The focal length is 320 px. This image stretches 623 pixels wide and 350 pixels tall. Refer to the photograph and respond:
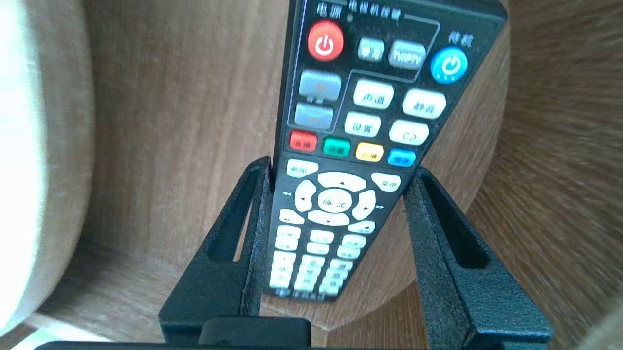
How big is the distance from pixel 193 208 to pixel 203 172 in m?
0.029

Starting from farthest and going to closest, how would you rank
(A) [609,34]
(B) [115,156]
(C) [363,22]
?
(B) [115,156] → (A) [609,34] → (C) [363,22]

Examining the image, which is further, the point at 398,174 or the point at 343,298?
the point at 343,298

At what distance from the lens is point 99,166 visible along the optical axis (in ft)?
0.717

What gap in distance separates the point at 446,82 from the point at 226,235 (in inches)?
2.89

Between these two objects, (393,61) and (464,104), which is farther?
(464,104)

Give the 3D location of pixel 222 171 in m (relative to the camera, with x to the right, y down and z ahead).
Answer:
(-0.057, -0.005, 0.203)

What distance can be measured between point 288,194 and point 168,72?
12.5 cm

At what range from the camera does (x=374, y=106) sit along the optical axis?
0.090 metres

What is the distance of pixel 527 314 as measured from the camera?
0.217 feet

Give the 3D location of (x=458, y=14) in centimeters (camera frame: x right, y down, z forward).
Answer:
(3.3, -3.7, 7.1)

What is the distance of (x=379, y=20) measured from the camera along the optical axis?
73 millimetres

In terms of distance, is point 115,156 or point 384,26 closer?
point 384,26

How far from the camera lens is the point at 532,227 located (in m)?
0.121

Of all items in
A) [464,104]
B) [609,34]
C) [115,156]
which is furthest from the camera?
[115,156]

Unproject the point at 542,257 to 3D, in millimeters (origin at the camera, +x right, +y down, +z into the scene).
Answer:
(81, 27, 110)

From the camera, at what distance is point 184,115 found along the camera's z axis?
19.6 centimetres

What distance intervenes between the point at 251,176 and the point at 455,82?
0.069m

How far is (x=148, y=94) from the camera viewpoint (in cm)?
19.5

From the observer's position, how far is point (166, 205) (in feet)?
0.719

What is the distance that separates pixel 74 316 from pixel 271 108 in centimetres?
16.9

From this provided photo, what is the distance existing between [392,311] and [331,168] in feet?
0.441

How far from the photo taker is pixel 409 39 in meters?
0.076
